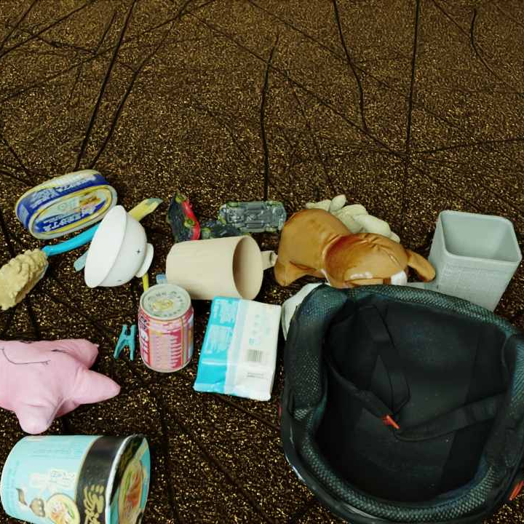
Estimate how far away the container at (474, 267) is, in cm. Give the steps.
Opposite edges: (433, 236), (519, 264)
Physical size: about 11.4 cm
Size in the image = sqrt((519 - 433)^2 + (264 - 236)^2) = 90 px
Focal length: about 670 px
Distance from the camera = focal length * physical size / size in the image = 670 * 11.4 / 90 = 84.9 cm
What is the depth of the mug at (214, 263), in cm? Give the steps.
Opposite edges: (165, 263), (275, 263)
Physical size: about 14.7 cm
Size in the image = 275 - 165 = 110 px
Distance from the camera = focal length * physical size / size in the image = 670 * 14.7 / 110 = 89.5 cm
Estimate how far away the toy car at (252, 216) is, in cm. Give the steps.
Opposite edges: (218, 217), (286, 215)
Physical size: about 10.5 cm
Size in the image = sqrt((286 - 218)^2 + (217 - 215)^2) = 68 px
Distance from the camera = focal length * physical size / size in the image = 670 * 10.5 / 68 = 103.5 cm
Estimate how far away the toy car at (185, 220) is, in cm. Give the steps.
Opposite edges: (176, 191), (193, 240)
Physical size: about 7.7 cm
Size in the image = sqrt((193 - 176)^2 + (240 - 191)^2) = 52 px
Distance from the camera = focal length * physical size / size in the image = 670 * 7.7 / 52 = 99.2 cm
